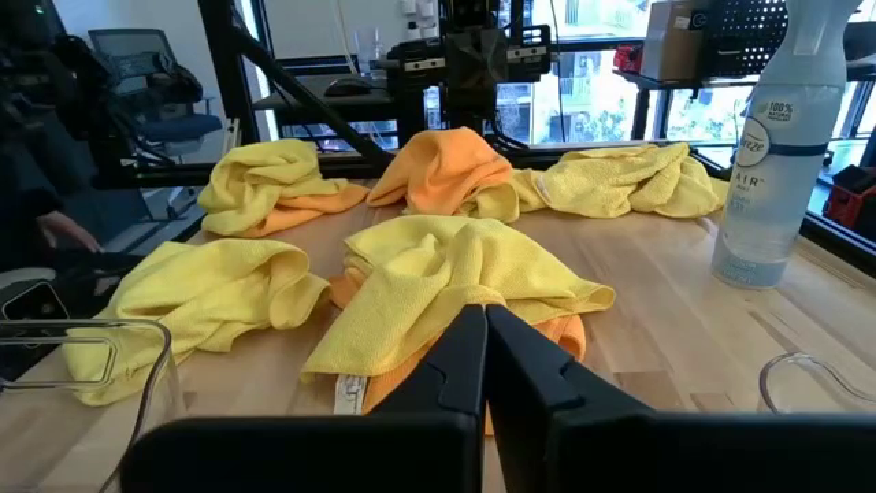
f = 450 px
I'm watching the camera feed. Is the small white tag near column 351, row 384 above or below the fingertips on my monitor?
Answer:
The small white tag near column 351, row 384 appears below the fingertips in the shot.
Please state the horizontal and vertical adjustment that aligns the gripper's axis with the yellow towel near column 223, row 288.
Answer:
Go 204 millimeters left and 112 millimeters down.
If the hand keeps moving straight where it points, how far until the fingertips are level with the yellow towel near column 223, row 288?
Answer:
252 millimeters in the pointing direction.
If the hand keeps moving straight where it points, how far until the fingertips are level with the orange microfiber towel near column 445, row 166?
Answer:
445 millimeters in the pointing direction.
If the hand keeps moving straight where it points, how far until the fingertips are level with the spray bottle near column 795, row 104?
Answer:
253 millimeters in the pointing direction.
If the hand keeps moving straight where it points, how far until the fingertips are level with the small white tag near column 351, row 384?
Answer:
156 millimeters in the pointing direction.
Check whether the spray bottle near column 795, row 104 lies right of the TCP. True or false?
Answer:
true
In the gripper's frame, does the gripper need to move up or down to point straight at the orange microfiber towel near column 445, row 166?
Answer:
Move down.
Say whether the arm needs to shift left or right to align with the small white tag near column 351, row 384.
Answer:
Easy: left.
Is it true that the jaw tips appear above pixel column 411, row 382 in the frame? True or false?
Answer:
True.
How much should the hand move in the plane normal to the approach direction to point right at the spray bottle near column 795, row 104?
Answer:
It's 252 millimeters right and 40 millimeters up.
